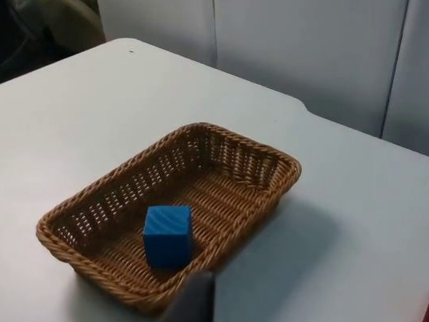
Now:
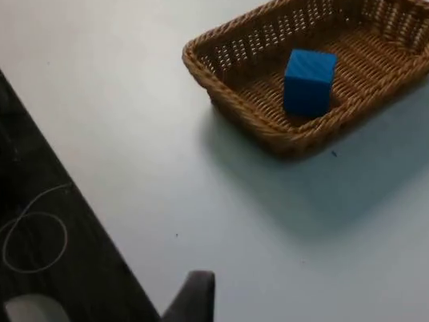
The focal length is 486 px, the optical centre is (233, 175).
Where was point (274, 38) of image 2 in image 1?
[133, 195]
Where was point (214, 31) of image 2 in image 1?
[69, 201]
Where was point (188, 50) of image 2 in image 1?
[42, 225]
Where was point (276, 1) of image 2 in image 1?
[129, 162]
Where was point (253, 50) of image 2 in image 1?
[113, 210]
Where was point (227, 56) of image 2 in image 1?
[86, 221]
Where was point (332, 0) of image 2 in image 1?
[182, 152]
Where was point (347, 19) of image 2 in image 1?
[199, 166]
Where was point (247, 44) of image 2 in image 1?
[106, 206]
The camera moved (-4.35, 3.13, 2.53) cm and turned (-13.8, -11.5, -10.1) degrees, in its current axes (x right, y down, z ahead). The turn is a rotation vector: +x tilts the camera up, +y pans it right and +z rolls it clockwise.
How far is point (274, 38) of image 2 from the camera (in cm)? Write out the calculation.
Match in image 1: (133, 195)
Lens distortion: small
Without the rotation = (133, 195) rotated by (13.8, 11.5, 10.1) degrees = (239, 68)
Parallax in x = 239 - 274 = -35 px
Pixels from centre = 239 - 233 = 6 px
Depth = (focal length · move right - pixels from centre · move ahead) / parallax = (486 · (-4.35) - 6 · 2.53) / (-35) = (-2114.1 - 15.18) / (-35) = -2129.28 / (-35) = 60.8 cm
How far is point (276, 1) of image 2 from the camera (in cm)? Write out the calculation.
Match in image 1: (129, 162)
Lens distortion: small
Without the rotation = (129, 162) rotated by (13.8, 11.5, 10.1) degrees = (240, 34)
Parallax in x = 240 - 276 = -36 px
Pixels from centre = 240 - 233 = 7 px
Depth = (focal length · move right - pixels from centre · move ahead) / parallax = (486 · (-4.35) - 7 · 2.53) / (-36) = (-2114.1 - 17.71) / (-36) = -2131.81 / (-36) = 59.2 cm
